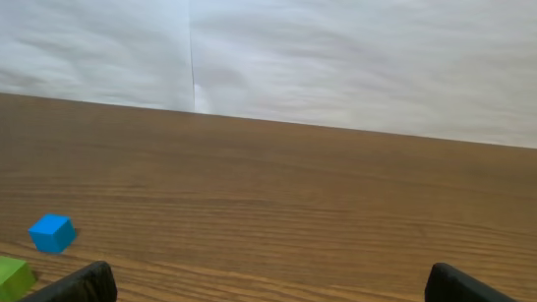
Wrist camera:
In terms of horizontal position, is the green cube at (3,278) to the right of the gripper?
[1] No
[2] Yes
1

Using the wrist camera's axes, express the position of the blue cube at (52,233) relative to the green cube at (3,278) as left/right, up/down and forward/back distances.
[1] right: 4 mm, then down: 28 mm, then forward: 52 mm
[2] right: 4 mm, then up: 28 mm, then forward: 52 mm
2

